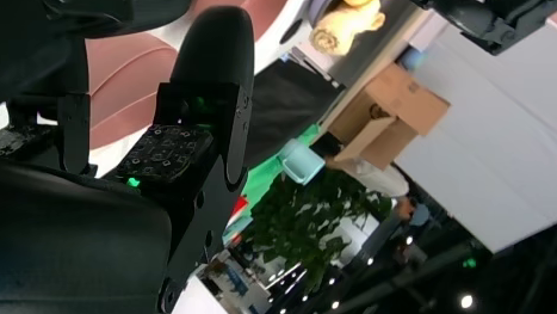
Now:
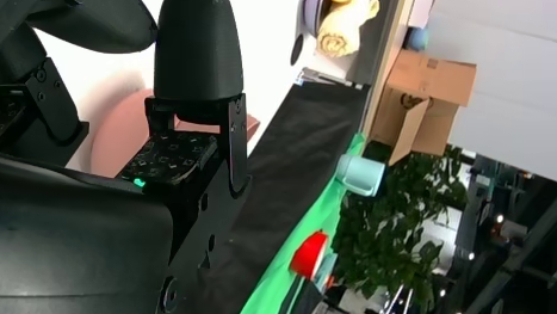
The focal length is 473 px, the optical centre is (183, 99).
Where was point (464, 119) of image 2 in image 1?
[417, 148]
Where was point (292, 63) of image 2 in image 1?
[282, 42]
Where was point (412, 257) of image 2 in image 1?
[318, 243]
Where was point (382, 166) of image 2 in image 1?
[322, 162]
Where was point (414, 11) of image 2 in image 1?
[419, 33]
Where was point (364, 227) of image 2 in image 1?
[289, 203]
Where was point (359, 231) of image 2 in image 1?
[284, 204]
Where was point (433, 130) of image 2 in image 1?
[386, 146]
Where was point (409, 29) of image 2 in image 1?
[408, 47]
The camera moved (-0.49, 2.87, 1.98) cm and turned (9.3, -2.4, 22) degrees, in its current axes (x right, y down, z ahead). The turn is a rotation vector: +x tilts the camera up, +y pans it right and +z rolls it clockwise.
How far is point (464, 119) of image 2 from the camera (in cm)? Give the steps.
Same point in image 1: (417, 148)
Lens distortion: small
Without the rotation = (417, 148) rotated by (-9.3, 2.4, -22) degrees = (462, 128)
Parallax in y = 128 - 119 = 9 px, too small to triangulate
Estimated depth ≈ 211.0 cm
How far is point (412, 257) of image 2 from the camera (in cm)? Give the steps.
Same point in image 1: (318, 243)
Lens distortion: small
Without the rotation = (318, 243) rotated by (-9.3, 2.4, -22) degrees = (410, 262)
Parallax in y = 262 - 257 = 5 px, too small to triangulate
Estimated depth ≈ 320.7 cm
